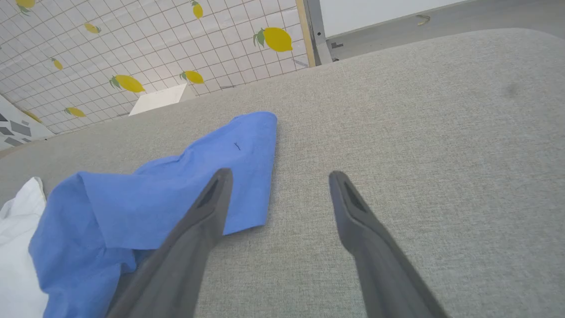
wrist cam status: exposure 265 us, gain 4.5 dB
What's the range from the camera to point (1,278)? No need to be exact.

Depth: 20 cm.

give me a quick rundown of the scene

Two dark gripper fingers reach over a plain grey-beige surface. A blue item lies loosely bunched on the left next to a white one, and the right side of the surface is mostly clear. Behind it is a pale grid-patterned panel with yellow lemons on it.

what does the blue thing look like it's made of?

Soft fabric

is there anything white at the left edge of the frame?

Yes, there is.

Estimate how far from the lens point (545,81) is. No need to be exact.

That's 24 cm.

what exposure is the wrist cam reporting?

265 us

